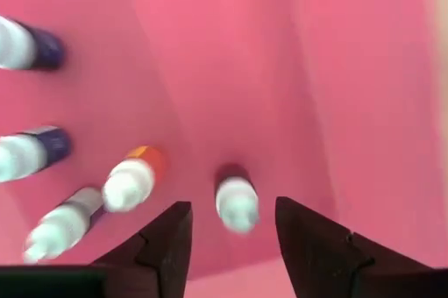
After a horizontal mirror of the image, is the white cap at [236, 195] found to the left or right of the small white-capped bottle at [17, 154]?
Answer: left
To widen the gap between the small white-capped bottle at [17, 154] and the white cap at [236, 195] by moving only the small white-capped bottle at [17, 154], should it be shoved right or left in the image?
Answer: left
